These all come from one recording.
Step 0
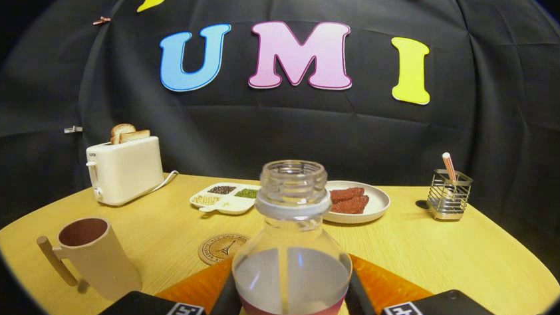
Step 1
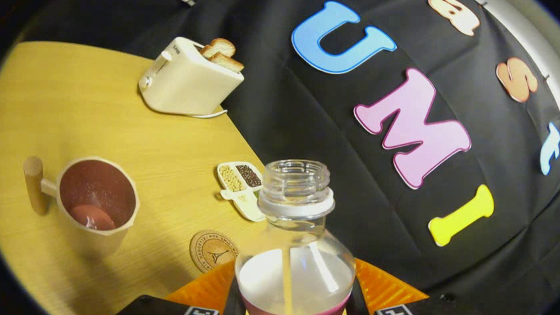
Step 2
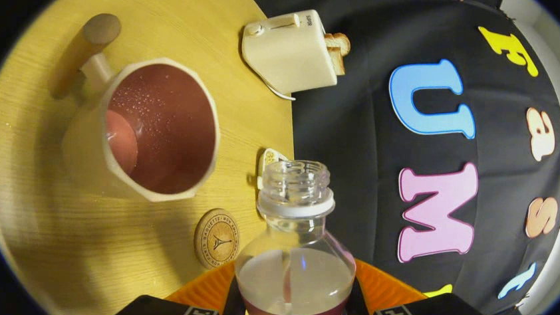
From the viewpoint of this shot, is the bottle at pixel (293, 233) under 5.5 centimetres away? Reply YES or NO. NO.
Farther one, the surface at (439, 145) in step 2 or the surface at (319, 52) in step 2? The surface at (439, 145) in step 2.
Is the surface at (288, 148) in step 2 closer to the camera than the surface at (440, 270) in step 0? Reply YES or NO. NO.
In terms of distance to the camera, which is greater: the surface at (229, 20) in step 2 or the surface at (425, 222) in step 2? The surface at (425, 222) in step 2.
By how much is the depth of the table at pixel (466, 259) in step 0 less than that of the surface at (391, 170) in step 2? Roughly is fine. 40 centimetres.
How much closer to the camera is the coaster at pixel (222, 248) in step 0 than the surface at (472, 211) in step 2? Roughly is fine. 21 centimetres.
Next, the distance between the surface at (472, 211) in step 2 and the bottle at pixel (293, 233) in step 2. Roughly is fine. 75 centimetres.
